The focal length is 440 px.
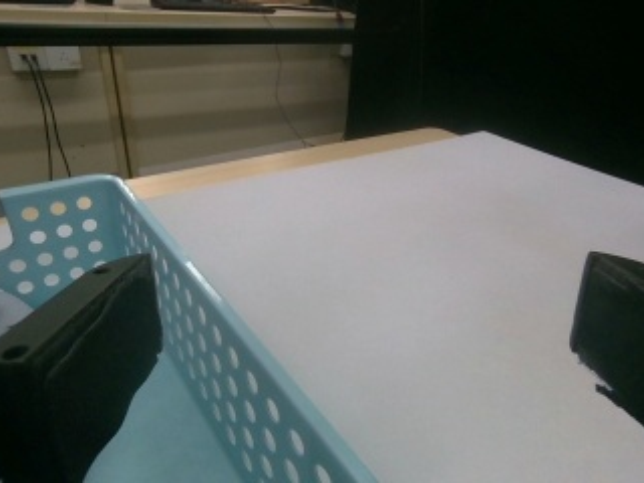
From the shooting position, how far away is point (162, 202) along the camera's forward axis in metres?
0.43

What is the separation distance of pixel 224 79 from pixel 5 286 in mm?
1452

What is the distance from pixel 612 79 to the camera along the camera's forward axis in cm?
89.9

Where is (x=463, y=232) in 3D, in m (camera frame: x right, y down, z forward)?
(0.140, -0.009, 0.431)

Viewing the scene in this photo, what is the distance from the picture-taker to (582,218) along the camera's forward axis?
0.48m

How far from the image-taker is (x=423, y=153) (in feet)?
2.03

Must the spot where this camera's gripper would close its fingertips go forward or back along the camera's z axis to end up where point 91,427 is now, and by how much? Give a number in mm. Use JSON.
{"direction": "back", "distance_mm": 46}

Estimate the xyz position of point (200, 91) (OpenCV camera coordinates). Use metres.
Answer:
(-0.431, -0.530, 1.539)

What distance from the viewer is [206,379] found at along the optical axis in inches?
8.14

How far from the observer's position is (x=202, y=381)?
0.700ft

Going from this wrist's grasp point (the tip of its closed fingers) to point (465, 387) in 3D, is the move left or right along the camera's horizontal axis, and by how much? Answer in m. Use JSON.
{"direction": "right", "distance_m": 0.077}

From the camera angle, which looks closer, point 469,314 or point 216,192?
point 469,314

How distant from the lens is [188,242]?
37.5 centimetres

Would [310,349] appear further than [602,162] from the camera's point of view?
No

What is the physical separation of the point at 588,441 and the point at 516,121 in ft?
3.49

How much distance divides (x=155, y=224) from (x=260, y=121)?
1590 mm

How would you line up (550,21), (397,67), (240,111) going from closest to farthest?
(550,21), (397,67), (240,111)

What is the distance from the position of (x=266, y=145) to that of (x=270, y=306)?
1.58m

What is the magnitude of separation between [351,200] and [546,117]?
2.683ft

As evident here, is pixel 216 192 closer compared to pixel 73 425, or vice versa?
pixel 73 425

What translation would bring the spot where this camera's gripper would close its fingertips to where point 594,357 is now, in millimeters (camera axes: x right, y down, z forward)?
(43, 15, -30)

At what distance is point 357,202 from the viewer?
1.533 ft

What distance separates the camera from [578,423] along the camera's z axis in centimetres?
24.6

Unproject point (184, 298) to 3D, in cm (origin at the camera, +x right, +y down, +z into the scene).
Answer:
(-6.6, 2.7, 20.9)

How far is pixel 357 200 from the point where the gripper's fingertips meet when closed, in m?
0.36

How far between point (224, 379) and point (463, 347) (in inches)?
6.83

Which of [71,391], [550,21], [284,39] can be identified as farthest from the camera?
[284,39]
